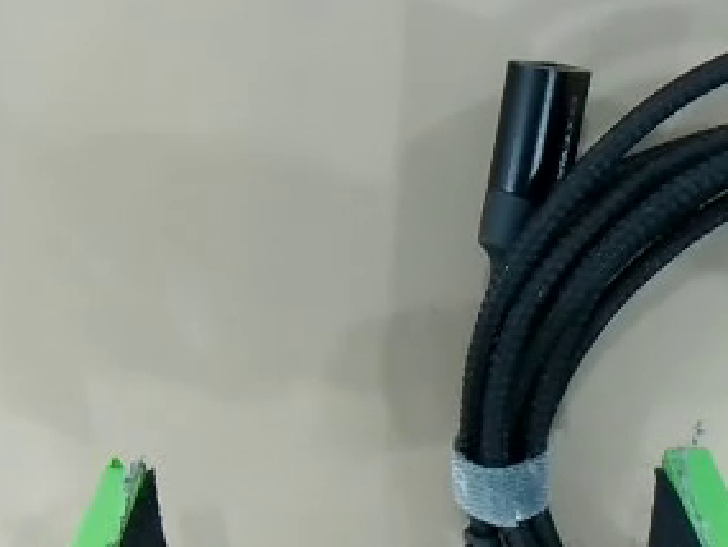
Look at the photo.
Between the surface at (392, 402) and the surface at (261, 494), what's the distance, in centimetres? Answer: 3.2
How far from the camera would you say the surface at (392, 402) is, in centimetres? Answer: 17.2
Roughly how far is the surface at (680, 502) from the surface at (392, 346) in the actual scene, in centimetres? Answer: 6.3
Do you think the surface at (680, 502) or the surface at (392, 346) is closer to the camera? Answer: surface at (680, 502)
